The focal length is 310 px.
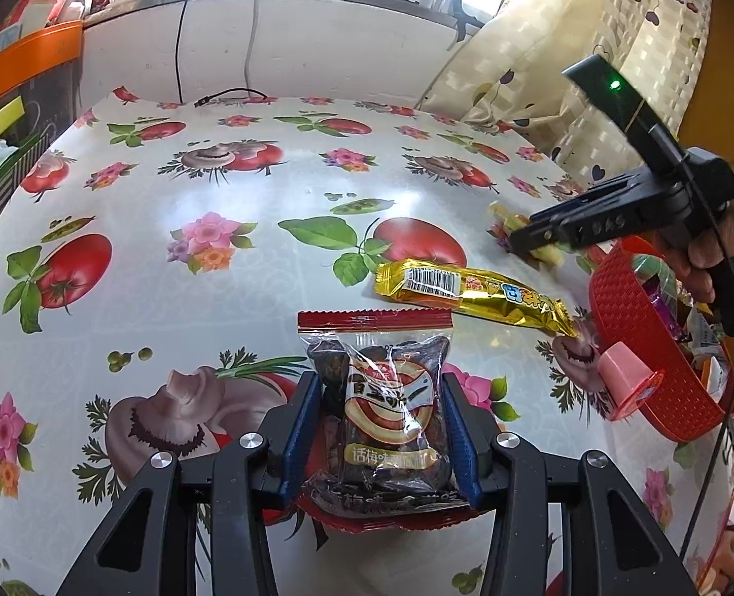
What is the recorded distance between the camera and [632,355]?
14.5cm

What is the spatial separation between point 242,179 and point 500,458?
25.1 cm

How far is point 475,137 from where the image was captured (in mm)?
488

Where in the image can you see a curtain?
[556, 78]

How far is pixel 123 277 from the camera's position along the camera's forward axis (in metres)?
0.141

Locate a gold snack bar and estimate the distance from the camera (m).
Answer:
[472, 294], 0.164 m

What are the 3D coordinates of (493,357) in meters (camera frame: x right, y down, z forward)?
(0.070, 0.033, 0.161)

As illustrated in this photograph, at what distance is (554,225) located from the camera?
0.587 feet

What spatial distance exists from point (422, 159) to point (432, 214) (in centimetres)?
12.4

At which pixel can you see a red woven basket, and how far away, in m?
(632, 337), 0.161 m

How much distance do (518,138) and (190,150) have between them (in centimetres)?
56.4

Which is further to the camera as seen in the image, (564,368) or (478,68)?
(478,68)

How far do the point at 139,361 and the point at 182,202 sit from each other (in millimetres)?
131

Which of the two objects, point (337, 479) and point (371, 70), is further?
point (371, 70)

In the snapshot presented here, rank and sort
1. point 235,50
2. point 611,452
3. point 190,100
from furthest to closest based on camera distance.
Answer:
1. point 190,100
2. point 235,50
3. point 611,452

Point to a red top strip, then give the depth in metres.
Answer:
(375, 321), 0.128 metres

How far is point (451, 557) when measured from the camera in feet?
0.293

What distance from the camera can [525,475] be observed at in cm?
5.9

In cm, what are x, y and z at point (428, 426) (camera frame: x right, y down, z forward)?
(2.1, 4.3, 9.8)

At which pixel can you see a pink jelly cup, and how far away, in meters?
(627, 380), 0.136 meters

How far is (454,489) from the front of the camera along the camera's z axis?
0.084 meters

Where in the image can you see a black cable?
(204, 99)

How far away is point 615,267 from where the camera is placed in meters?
0.195
